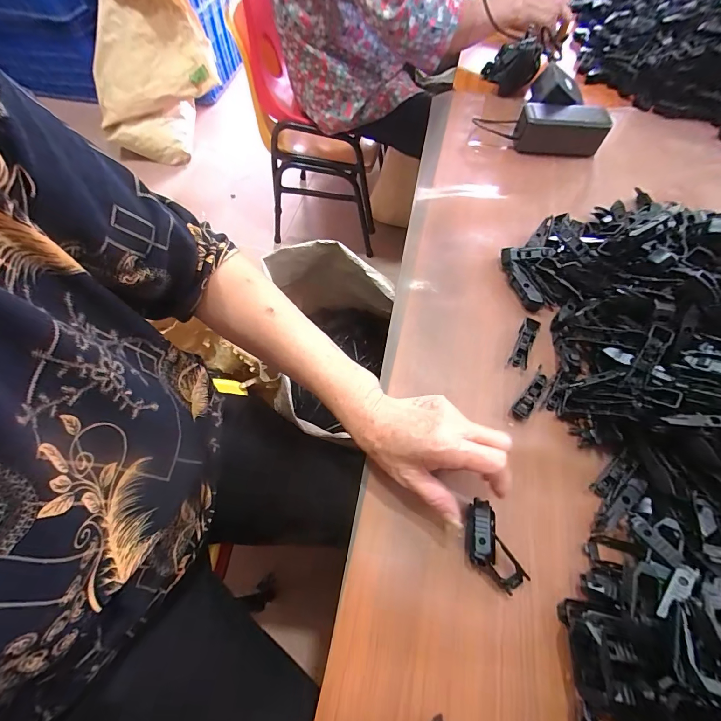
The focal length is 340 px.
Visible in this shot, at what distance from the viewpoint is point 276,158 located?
103.0 centimetres

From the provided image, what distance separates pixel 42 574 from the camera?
0.219 meters

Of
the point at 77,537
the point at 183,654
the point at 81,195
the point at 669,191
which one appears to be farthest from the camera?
the point at 669,191

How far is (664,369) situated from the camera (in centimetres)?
32.9

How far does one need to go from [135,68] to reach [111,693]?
5.924ft

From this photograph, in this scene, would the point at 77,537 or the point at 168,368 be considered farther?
the point at 168,368

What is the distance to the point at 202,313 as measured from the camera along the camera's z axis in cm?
33.3

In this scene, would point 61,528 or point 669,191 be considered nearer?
point 61,528

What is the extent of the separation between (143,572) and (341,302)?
520 mm

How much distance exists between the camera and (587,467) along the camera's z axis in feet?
1.104

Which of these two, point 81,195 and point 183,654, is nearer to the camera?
point 81,195

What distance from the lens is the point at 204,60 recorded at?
4.405ft

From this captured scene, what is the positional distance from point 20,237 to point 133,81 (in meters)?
1.623

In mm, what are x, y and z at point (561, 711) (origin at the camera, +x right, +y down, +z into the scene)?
(149, 260, 255)

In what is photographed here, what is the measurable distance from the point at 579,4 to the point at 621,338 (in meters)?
1.020

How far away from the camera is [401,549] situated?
0.987 ft

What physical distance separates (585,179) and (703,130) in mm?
292

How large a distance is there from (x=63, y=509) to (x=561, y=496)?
0.395 metres

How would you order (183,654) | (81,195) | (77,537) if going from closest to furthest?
1. (81,195)
2. (77,537)
3. (183,654)

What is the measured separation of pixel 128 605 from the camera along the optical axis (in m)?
0.301

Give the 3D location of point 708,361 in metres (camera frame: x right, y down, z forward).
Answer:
(0.305, 0.001, 0.303)

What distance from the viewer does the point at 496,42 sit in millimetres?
743

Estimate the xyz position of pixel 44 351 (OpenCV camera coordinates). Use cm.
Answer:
(-18.3, -0.5, 20.0)
